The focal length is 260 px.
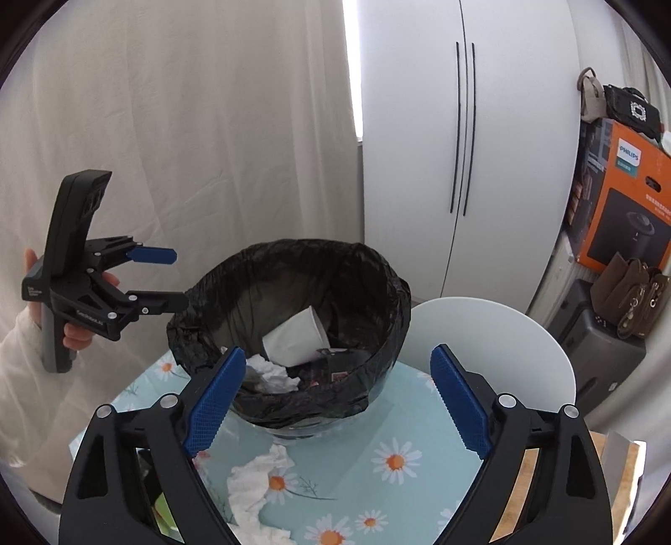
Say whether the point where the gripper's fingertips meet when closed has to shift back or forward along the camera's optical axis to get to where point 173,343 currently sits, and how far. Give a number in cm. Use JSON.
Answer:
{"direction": "forward", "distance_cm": 8.3}

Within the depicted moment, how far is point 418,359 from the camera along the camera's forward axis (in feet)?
1.41

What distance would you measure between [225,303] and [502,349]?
44.3 cm

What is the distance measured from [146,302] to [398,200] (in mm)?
1232

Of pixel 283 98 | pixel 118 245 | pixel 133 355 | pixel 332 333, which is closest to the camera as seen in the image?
pixel 118 245

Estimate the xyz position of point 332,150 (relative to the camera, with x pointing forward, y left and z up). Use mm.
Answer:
(993, 10, 540)

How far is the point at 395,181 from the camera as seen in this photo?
1.17m

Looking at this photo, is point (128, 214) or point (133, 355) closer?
point (128, 214)

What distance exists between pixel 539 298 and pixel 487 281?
0.987 feet

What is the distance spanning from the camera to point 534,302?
3.319ft

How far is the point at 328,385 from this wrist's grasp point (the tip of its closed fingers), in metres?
0.07

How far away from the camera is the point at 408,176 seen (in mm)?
1118

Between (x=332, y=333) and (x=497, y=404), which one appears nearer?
(x=497, y=404)

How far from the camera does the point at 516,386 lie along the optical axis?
1.069 feet

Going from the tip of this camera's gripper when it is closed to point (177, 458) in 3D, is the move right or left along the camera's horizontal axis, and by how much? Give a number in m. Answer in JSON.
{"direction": "left", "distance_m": 0.043}

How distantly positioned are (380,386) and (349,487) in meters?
0.15

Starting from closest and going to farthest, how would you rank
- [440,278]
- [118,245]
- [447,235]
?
1. [118,245]
2. [447,235]
3. [440,278]

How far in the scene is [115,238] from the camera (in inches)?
8.36

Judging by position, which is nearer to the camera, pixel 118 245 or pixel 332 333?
pixel 118 245

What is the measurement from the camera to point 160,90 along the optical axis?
380 millimetres

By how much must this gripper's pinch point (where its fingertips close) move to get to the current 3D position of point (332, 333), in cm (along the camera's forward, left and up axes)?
(30.0, 0.4, -5.6)

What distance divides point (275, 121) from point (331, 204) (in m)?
0.49

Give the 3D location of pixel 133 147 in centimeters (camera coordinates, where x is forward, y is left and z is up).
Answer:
(39.7, 45.9, 30.0)

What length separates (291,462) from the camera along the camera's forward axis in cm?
27.7

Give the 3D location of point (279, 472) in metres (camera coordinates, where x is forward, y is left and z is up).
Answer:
(0.266, 0.073, -0.257)

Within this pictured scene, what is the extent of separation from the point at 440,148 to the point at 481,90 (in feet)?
1.10

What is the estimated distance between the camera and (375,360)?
203 mm
